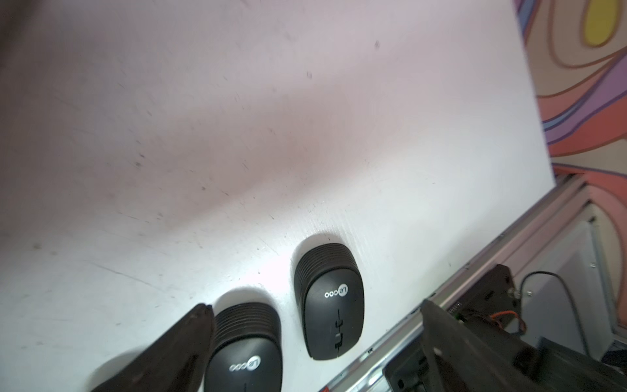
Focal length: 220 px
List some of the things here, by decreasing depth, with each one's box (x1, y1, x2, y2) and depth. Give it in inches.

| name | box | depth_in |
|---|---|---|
| black computer mouse | [294, 243, 364, 360] | 7.2 |
| black computer mouse | [204, 302, 282, 392] | 6.4 |

